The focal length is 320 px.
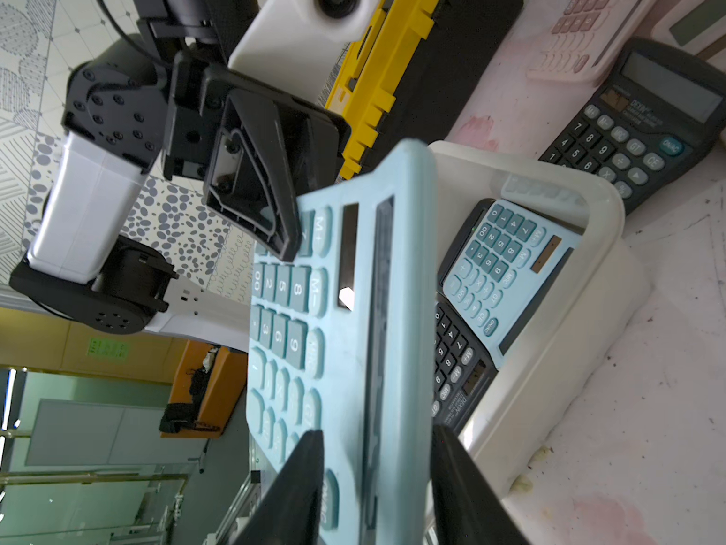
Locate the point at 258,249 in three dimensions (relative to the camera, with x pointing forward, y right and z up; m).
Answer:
(0.181, -0.059, 0.013)

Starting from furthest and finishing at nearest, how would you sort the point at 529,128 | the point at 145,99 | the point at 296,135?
the point at 529,128 → the point at 145,99 → the point at 296,135

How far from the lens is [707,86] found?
0.222m

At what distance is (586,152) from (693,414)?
225 millimetres

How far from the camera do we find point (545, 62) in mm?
380

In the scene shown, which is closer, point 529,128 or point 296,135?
point 296,135

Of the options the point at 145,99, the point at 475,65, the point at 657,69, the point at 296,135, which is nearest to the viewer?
the point at 296,135

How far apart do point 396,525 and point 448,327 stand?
0.284 metres

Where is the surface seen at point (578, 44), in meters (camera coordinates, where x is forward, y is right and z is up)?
(0.342, 0.243, 0.240)

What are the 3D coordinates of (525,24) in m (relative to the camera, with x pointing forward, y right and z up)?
(0.448, 0.240, 0.342)

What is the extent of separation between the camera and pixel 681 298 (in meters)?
0.236

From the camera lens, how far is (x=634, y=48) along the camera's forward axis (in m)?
0.269

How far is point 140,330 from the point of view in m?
0.412

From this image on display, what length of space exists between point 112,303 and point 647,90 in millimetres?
580

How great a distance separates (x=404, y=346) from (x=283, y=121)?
14.5cm

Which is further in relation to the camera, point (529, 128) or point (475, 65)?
point (475, 65)

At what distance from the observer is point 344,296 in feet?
0.361

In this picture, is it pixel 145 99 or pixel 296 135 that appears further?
pixel 145 99

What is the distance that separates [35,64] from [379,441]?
0.777 m

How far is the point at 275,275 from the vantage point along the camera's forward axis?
0.162 meters

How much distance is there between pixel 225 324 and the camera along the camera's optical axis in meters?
0.475

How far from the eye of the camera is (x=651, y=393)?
0.239 metres

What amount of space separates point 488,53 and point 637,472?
524mm
